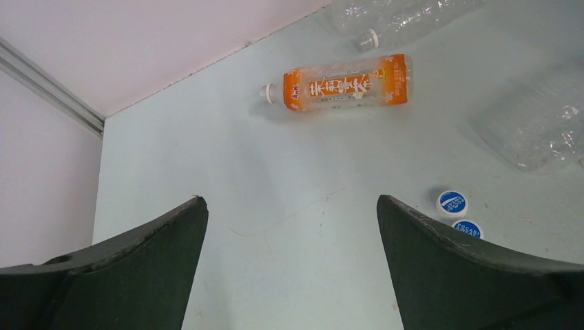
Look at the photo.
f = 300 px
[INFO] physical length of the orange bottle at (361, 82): 8.5 inches
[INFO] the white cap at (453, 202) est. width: 1.2 inches
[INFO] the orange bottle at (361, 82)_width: 2.2 inches
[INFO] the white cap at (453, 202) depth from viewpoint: 12.3 inches
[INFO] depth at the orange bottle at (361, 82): 15.3 inches
